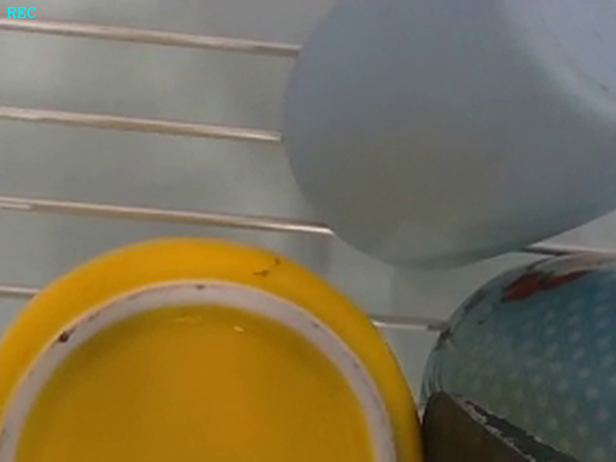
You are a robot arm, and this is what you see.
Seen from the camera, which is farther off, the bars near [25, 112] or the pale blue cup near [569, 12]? bars
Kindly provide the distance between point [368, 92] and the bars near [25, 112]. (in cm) 12.8
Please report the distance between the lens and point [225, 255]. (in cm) 14.1
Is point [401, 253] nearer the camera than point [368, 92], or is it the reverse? point [368, 92]
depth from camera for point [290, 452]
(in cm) 14.3
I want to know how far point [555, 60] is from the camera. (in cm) 13.5
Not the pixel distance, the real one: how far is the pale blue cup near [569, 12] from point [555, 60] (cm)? 0.7
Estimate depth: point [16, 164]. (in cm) 26.1
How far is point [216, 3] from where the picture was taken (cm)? 27.5
